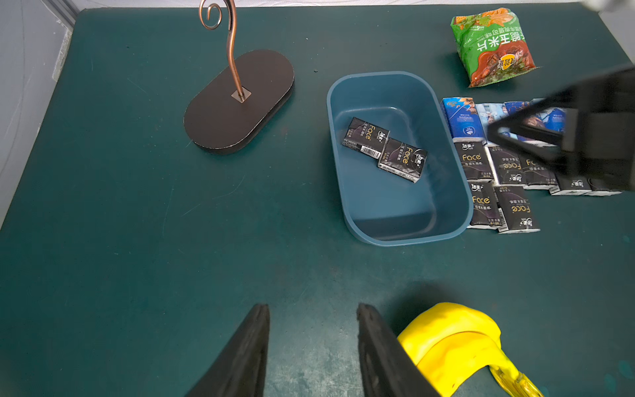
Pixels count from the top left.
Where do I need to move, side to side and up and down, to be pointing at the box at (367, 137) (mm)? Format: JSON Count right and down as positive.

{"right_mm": 83, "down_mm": -4}

